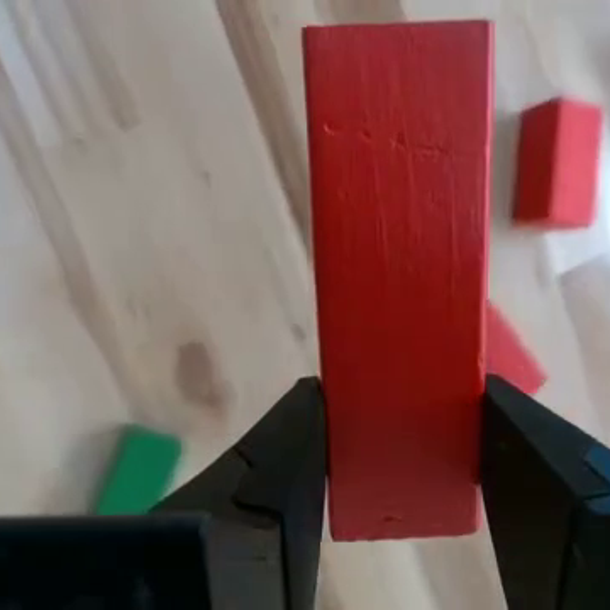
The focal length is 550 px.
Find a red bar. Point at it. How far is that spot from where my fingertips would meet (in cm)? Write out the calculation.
Where the fingertips would meet: pixel (398, 399), depth ≈ 10.9 cm
Red bar: pixel (397, 255), depth ≈ 9.3 cm
Ahead = object depth - fingertip depth = 9.3 - 10.9 = -1.6 cm
Right of the fingertips ≈ -0.2 cm
Down from the fingertips ≈ -2.7 cm
Straight-line distance = √(ahead² + right² + down²) = √((-1.6)² + (-0.2)² + (-2.7)²) = 3.1 cm
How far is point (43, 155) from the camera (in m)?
0.21
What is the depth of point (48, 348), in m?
0.22
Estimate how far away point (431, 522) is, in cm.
10.3
